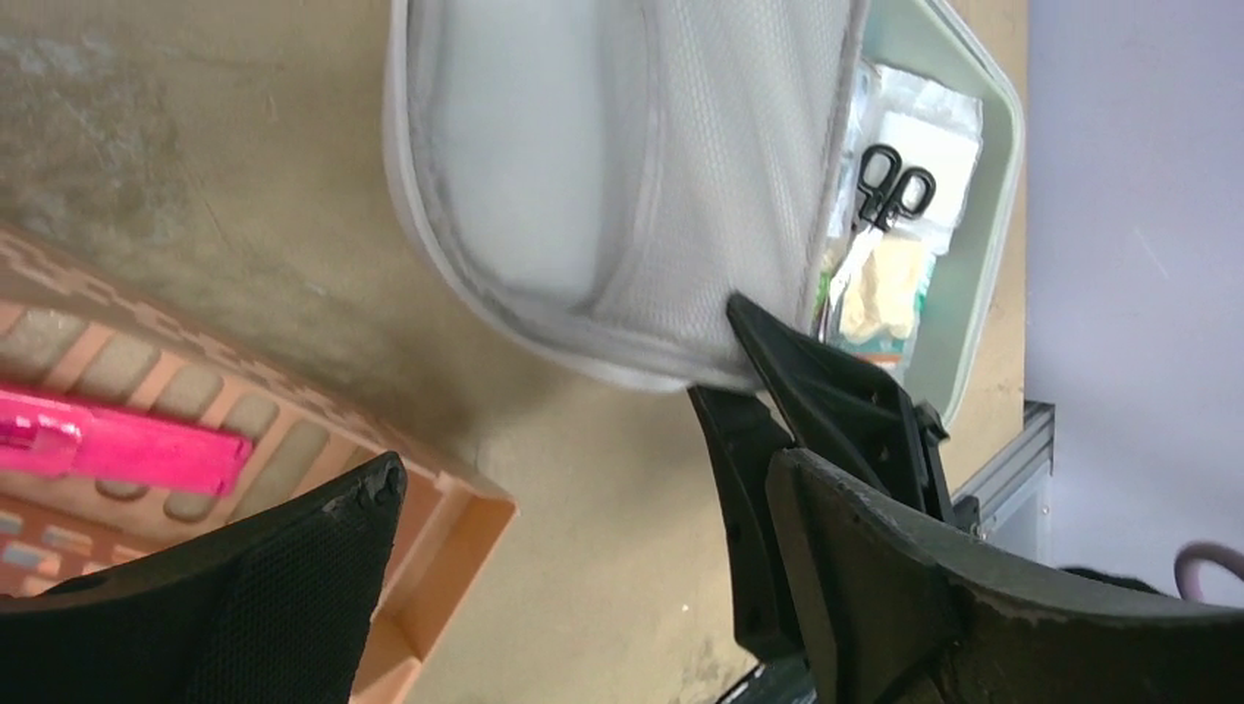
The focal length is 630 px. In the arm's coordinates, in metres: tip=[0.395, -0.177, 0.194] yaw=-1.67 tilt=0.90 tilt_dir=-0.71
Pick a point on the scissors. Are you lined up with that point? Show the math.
Scissors: at (899, 191)
Where the gripper would land if lowered vertically: (384, 368)
Error right in the image ≈ 0.318 m
Error up in the image ≈ 0.101 m
Image right, in the arm's axes = (cos(yaw), sin(yaw)) = (cos(-1.67), sin(-1.67)) = (-0.099, -0.995)
Image up, in the arm's axes = (-sin(yaw), cos(yaw)) = (0.995, -0.099)
Move = error right × image right + error up × image up = 0.318 × (-0.099, -0.995) + 0.101 × (0.995, -0.099) = (0.069, -0.326) m
Target = tip + move = (0.395, -0.177) + (0.069, -0.326) = (0.464, -0.503) m
Length of the move = √(0.069² + (-0.326)²) = 0.333 m
Lined up (within 0.02 m)? 0.333 ≥ 0.02, so no
